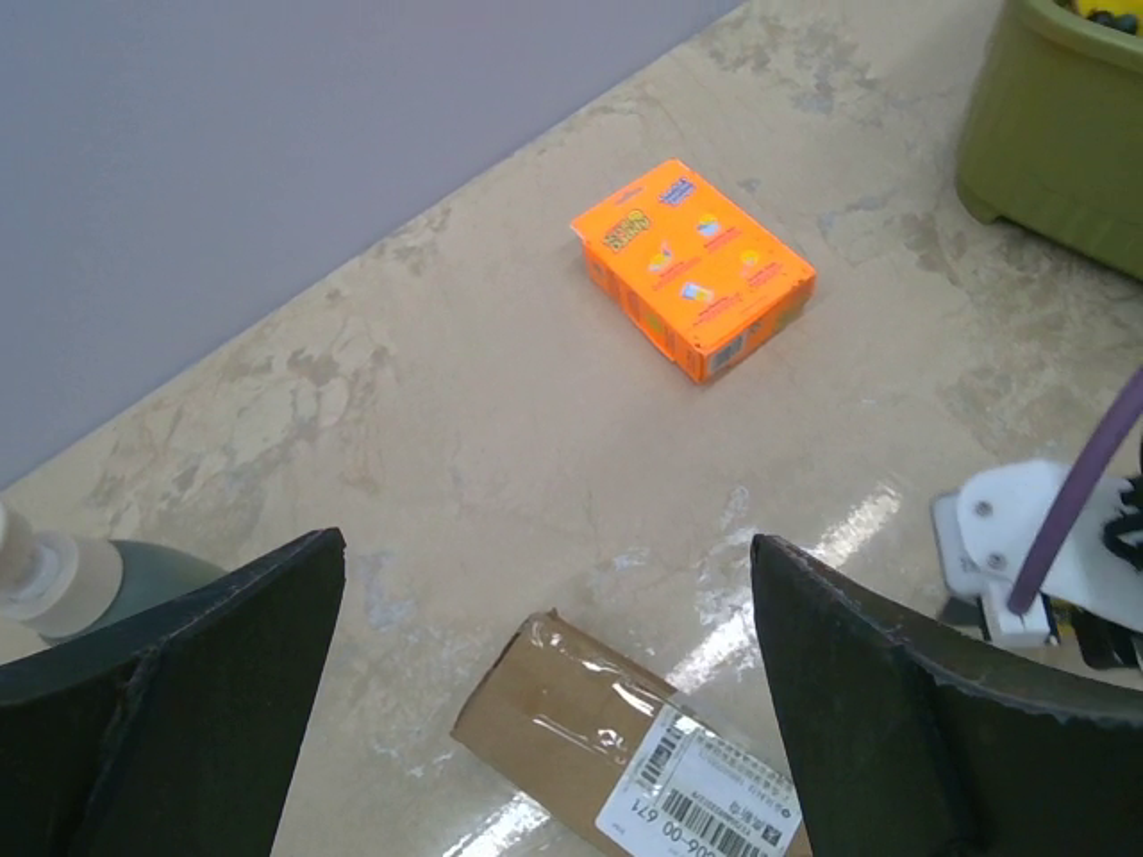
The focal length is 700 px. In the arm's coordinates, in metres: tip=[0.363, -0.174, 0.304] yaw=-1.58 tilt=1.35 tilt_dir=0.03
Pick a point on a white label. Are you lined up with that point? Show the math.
White label: at (692, 795)
Spot straight below the gripper: (636, 699)
Gap right in the picture: about 0.023 m
Gap up in the picture: about -0.043 m
Picture right, in the arm's axes = (cos(yaw), sin(yaw)) = (cos(-1.58), sin(-1.58)) = (-0.009, -1.000)
Picture up, in the arm's axes = (-sin(yaw), cos(yaw)) = (1.000, -0.009)
Move = gap right * picture right + gap up * picture up = 0.023 * (-0.009, -1.000) + (-0.043) * (1.000, -0.009) = (-0.043, -0.023) m
Target = tip + move = (0.363, -0.174) + (-0.043, -0.023) = (0.320, -0.197) m
Length of the move = sqrt((-0.043)^2 + (-0.023)^2) = 0.049 m
Lined up (within 0.02 m)? 0.049 >= 0.02, so no
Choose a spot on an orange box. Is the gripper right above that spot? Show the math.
Orange box: at (708, 284)
Spot straight below the gripper: (636, 699)
Gap right in the picture: about 0.058 m
Gap up in the picture: about 0.268 m
Picture right, in the arm's axes = (cos(yaw), sin(yaw)) = (cos(-1.58), sin(-1.58)) = (-0.009, -1.000)
Picture up, in the arm's axes = (-sin(yaw), cos(yaw)) = (1.000, -0.009)
Move = gap right * picture right + gap up * picture up = 0.058 * (-0.009, -1.000) + 0.268 * (1.000, -0.009) = (0.267, -0.060) m
Target = tip + move = (0.363, -0.174) + (0.267, -0.060) = (0.630, -0.234) m
Length of the move = sqrt(0.267^2 + (-0.060)^2) = 0.274 m
Lined up (within 0.02 m)? 0.274 >= 0.02, so no
